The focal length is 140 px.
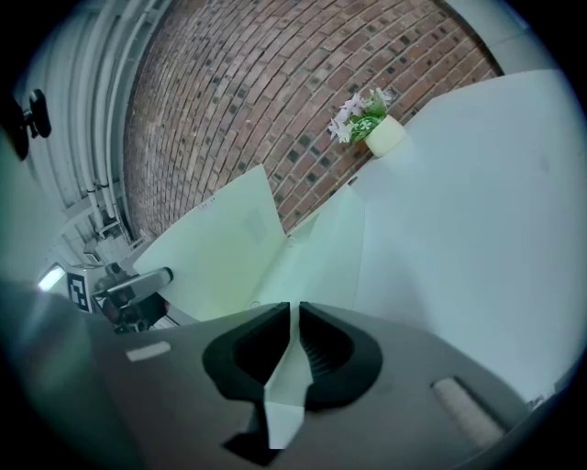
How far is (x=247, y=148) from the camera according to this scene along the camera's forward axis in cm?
53.8

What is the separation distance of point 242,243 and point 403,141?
46.2 cm

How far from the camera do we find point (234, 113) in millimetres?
459

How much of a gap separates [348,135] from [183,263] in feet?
1.554

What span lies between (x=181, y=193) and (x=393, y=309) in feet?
3.688

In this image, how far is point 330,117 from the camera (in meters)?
0.409

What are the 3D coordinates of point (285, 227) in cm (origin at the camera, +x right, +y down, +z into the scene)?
(-3.9, -3.9, 71.4)

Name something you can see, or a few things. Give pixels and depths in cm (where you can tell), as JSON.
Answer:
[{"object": "flat leaf", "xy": [322, 262]}, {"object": "raised leaf", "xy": [215, 251], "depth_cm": 19.4}]

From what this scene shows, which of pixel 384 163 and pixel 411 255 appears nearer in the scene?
pixel 411 255

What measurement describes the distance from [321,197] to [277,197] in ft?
0.667

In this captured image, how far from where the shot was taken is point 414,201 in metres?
0.145

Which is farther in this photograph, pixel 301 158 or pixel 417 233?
pixel 301 158

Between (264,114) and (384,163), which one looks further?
(264,114)

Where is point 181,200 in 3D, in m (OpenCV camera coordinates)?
(-0.775, -0.237, 0.796)

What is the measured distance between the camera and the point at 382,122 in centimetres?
27.5

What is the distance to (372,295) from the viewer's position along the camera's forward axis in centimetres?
12.0

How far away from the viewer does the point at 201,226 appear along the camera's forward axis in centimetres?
17.8

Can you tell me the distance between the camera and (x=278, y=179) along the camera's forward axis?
58.9 cm
